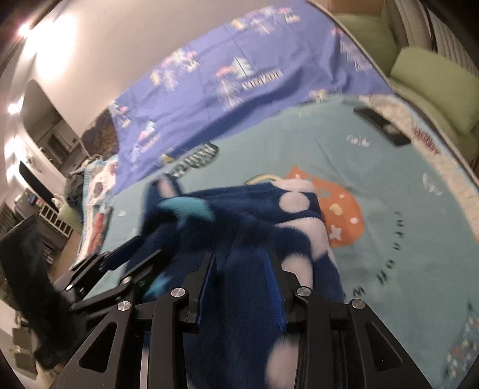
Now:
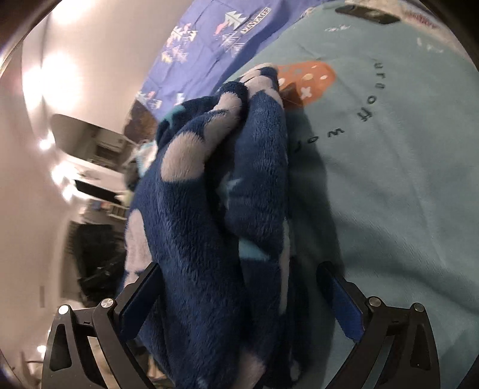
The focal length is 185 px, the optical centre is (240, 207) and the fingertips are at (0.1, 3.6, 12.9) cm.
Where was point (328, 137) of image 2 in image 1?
[352, 295]
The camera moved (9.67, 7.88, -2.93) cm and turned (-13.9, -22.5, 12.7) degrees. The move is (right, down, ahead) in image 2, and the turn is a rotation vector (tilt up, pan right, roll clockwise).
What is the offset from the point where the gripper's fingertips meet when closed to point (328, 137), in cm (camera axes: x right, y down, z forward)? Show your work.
Same point in image 1: (352, 295)
Lens distortion: too large to triangulate
Depth by eye ≈ 12.4 cm
Right of the camera ≈ 6.9 cm
Down from the camera ≈ -5.5 cm
From the fingertips = (right, down, depth) − fingertips = (6.9, -5.5, 12.4) − (0.1, 3.6, 12.9) = (6.8, -9.1, -0.5) cm
Between the fingers? no
